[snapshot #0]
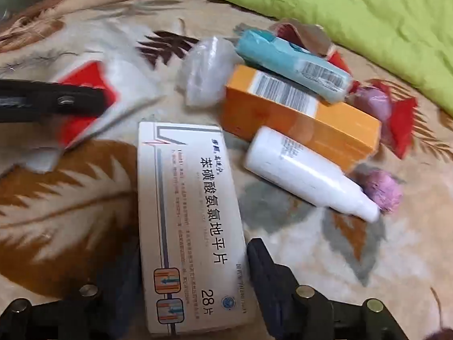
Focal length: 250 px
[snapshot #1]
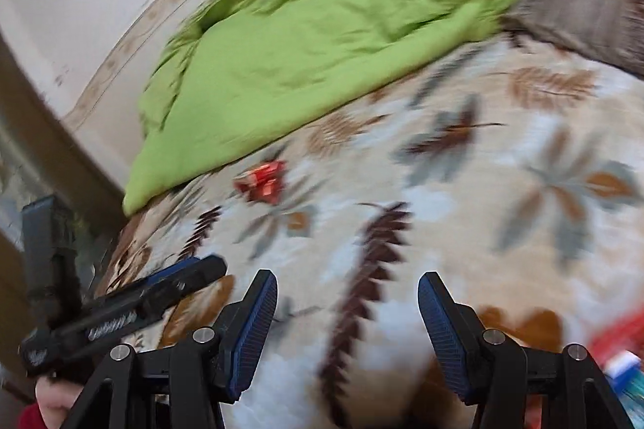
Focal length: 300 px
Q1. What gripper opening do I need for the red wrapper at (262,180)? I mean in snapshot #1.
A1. About 83 millimetres

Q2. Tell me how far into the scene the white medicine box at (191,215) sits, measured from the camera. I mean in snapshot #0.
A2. About 117 millimetres

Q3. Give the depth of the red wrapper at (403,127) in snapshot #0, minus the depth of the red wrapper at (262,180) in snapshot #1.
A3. -338 millimetres

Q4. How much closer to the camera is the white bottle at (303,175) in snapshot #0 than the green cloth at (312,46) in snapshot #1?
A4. 509 millimetres

